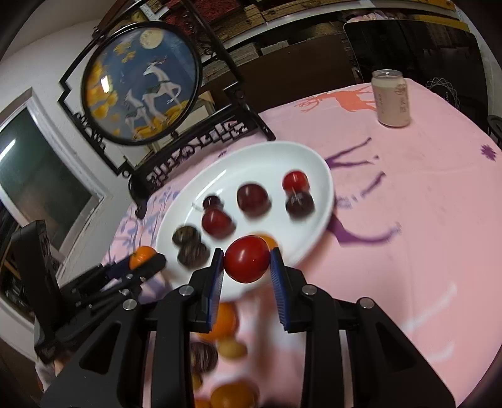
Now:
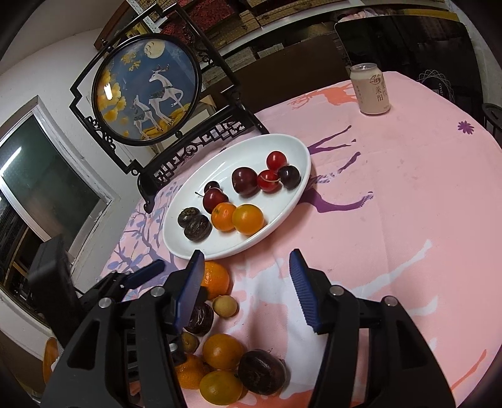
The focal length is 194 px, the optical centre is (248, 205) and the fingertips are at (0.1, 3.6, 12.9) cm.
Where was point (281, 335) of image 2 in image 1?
[294, 381]
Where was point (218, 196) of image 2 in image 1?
[220, 218]
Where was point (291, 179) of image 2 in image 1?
[310, 203]
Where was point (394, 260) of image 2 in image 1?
[419, 306]
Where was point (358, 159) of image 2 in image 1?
[383, 182]
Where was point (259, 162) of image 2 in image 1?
[267, 174]
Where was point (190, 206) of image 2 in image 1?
[187, 223]
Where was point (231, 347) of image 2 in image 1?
[242, 396]
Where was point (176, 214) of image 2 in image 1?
[171, 230]
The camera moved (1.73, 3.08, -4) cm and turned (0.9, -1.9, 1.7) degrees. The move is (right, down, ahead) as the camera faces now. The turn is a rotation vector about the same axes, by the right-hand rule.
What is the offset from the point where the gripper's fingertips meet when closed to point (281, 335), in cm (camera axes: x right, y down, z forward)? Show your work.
Match in image 1: (294, 381)
Lens distortion: too large to triangulate
Depth ≈ 14.0 cm
Right of the camera ≈ 2.9 cm
Down from the camera ≈ 11.4 cm
Offset = (right, down, depth) - fingertips = (2.9, 11.4, 14.0) - (0.1, 3.6, 12.9) = (2.8, 7.8, 1.1) cm
Would the fingertips close on that exact spot? no
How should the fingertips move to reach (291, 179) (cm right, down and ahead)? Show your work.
Match in image 1: (310, 203)
Lens distortion: small
With the camera's turn undone = (310, 203) rotated by (-0.9, 1.9, -1.7) degrees = (317, 204)
Shift in x = 317 - 291 = 26 px
Pixels from centre = 317 - 248 = 69 px
Depth = (focal length · move right - pixels from centre · move ahead) / shift = (194 · 1.73 - 69 · (-4)) / 26 = (335.62 - (-276)) / 26 = 611.62 / 26 = 23.5 cm
Right of the camera = (x - centre x) · depth / focal length = (291 - 248) · 23.5 / 194 = 5.2 cm
Down from the camera = (y - centre y) · depth / focal length = (179 - 205) · 23.5 / 194 = -3.1 cm
Offset = (right, down, depth) - fingertips = (5.2, -3.1, 23.5) - (0.1, 3.6, 12.9) = (5.1, -6.7, 10.6) cm
Would the fingertips close on that exact spot? no
